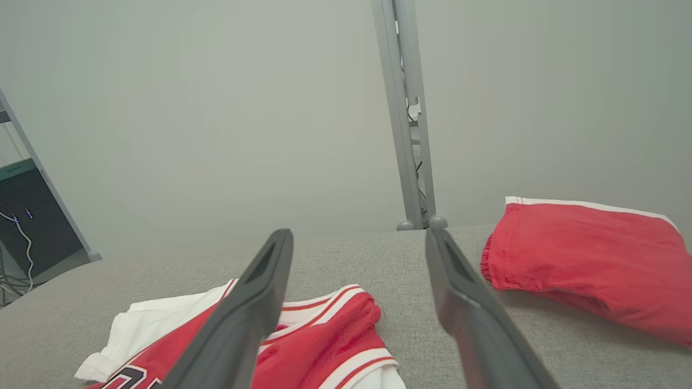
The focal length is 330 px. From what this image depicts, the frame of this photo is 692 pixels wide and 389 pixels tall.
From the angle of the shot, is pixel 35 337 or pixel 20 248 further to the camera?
pixel 20 248

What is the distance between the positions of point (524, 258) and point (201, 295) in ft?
1.111

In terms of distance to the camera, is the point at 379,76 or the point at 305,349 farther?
the point at 379,76

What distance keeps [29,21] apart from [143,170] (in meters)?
0.408

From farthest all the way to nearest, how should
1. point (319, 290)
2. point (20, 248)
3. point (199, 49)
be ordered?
point (20, 248)
point (199, 49)
point (319, 290)

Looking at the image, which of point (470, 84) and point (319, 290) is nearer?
point (319, 290)

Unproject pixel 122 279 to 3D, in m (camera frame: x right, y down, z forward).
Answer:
(-0.333, 0.127, 0.485)

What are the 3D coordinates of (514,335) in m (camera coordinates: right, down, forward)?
(0.035, 0.029, 0.066)

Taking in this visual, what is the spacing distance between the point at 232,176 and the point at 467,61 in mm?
567

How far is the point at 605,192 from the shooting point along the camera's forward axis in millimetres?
627

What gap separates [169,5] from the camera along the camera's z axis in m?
0.674

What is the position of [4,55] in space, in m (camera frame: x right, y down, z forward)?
(-0.839, -0.342, 0.797)

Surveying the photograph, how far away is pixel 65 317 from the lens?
0.405 meters

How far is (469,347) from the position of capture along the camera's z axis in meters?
0.069

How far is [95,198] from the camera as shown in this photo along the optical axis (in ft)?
3.003

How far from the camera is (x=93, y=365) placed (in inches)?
11.22

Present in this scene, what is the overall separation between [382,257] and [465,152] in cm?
38.2

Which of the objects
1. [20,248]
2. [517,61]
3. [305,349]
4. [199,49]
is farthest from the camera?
[20,248]

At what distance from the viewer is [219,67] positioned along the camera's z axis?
702 mm

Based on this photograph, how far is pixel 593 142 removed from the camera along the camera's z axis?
23.50 inches

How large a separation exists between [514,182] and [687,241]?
0.368 meters

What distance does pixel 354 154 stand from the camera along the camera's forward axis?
0.714 m

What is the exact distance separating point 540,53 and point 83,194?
3.785ft
